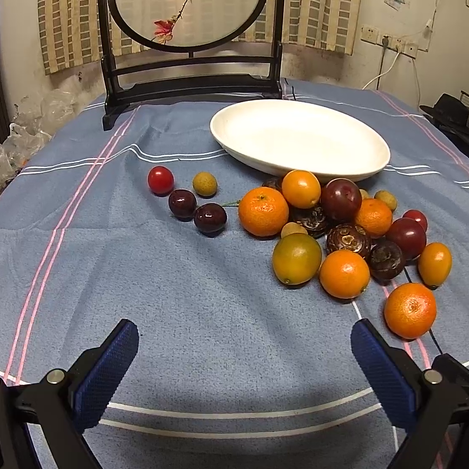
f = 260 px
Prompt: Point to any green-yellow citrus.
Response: (296, 258)

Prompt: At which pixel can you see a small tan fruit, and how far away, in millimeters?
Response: (204, 184), 260 millimeters

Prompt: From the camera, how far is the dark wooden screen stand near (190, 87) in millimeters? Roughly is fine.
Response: 444 millimeters

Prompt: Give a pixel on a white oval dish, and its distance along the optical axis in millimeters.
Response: (365, 142), 348 millimeters

